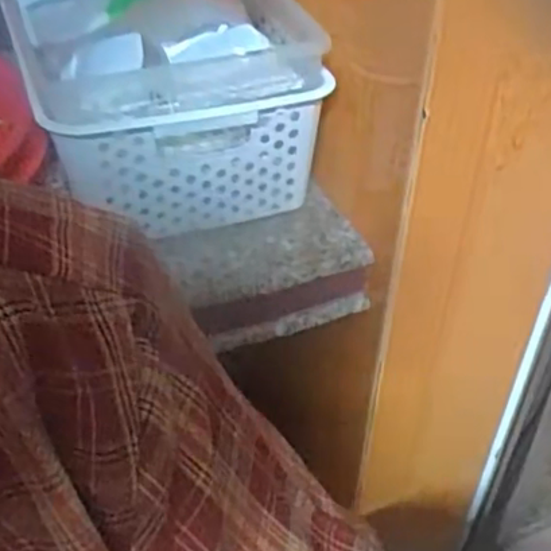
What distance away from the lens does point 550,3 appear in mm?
464

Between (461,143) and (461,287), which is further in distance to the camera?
(461,287)

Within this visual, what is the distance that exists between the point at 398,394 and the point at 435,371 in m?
0.050

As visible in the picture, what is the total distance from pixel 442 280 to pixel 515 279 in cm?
6.2

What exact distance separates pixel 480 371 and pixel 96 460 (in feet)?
1.881

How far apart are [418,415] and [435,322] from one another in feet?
0.392

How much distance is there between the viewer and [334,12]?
1.796 feet

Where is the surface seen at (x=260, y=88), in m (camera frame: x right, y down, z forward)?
(-0.010, -0.129, 0.525)

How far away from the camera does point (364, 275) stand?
0.630 meters

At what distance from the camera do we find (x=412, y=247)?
0.625m

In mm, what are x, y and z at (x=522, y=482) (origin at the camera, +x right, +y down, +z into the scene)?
(363, 306, 1080)

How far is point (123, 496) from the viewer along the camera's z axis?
0.594ft

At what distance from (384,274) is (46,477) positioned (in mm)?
477

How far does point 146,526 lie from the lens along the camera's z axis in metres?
0.186

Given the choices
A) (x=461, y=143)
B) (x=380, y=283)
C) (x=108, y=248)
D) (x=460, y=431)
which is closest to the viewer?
(x=108, y=248)

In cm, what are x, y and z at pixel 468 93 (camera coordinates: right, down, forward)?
(12.7, -12.0, 49.0)

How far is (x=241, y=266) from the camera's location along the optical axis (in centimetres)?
57.7

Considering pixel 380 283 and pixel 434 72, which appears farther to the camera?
pixel 380 283

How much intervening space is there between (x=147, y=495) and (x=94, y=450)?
20 mm

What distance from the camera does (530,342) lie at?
671 millimetres

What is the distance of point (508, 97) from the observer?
500mm

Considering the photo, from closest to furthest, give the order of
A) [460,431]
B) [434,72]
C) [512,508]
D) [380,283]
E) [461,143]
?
[434,72] → [461,143] → [380,283] → [460,431] → [512,508]

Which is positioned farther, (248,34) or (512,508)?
(512,508)
